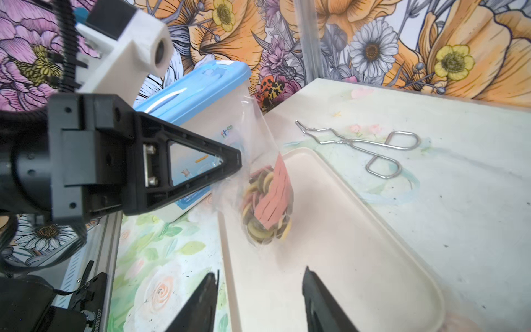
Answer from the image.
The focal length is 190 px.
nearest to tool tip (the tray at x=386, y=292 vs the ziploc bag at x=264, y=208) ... The ziploc bag.
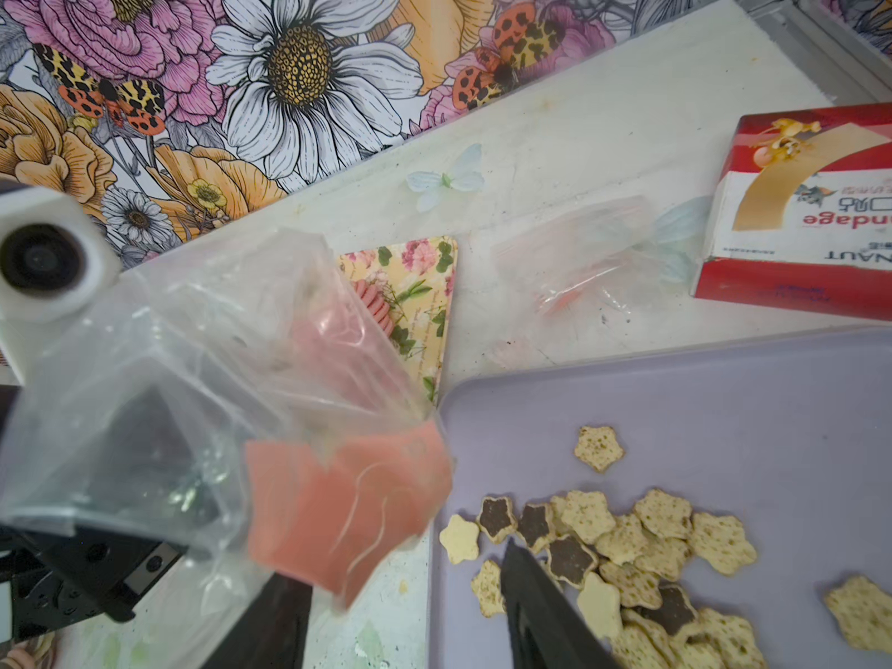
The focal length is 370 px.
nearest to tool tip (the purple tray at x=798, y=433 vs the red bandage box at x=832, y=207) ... The purple tray.
